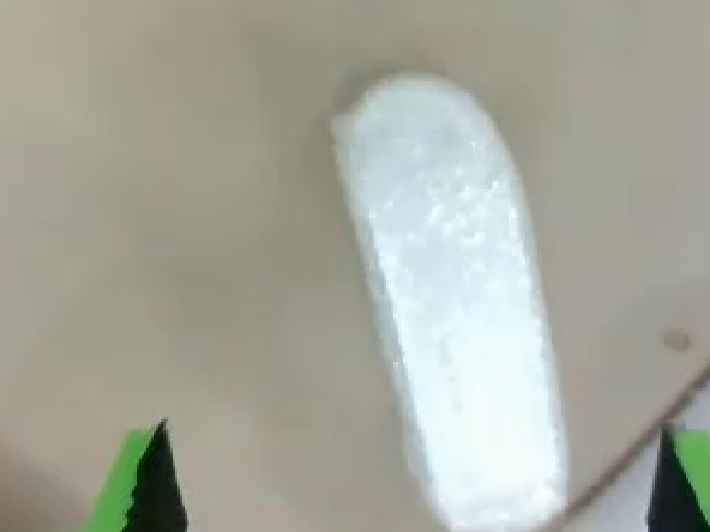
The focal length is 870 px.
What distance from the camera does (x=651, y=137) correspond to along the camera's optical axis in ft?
1.134

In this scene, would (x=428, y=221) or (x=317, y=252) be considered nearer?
(x=428, y=221)

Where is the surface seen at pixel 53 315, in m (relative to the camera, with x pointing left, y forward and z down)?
(0.126, 0.351, 0.022)

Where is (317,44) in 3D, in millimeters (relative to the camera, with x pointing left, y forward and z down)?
(14, 321, -83)

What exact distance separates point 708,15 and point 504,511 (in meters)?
0.214

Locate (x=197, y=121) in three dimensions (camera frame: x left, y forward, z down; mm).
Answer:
(60, 328, -55)

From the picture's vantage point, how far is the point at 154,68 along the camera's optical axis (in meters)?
0.319

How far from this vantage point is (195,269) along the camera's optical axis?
349mm

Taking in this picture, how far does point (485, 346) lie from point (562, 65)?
0.401ft

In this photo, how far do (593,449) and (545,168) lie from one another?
142mm

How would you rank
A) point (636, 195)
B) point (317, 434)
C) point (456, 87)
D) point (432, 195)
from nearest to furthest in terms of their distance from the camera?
point (432, 195), point (456, 87), point (636, 195), point (317, 434)

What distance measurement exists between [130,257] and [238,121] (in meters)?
0.072

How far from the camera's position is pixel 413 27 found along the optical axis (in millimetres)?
322

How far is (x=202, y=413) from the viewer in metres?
0.373

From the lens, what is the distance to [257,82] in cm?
32.5

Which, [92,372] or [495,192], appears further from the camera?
[92,372]

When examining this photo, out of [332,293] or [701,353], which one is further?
[701,353]

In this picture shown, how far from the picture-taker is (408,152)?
0.266 metres

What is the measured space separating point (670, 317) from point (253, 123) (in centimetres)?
20.3

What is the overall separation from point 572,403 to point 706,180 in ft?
0.385

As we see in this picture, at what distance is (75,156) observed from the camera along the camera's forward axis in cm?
32.9

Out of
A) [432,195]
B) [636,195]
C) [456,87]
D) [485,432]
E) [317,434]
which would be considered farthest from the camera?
[317,434]

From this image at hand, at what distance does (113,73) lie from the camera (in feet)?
1.045
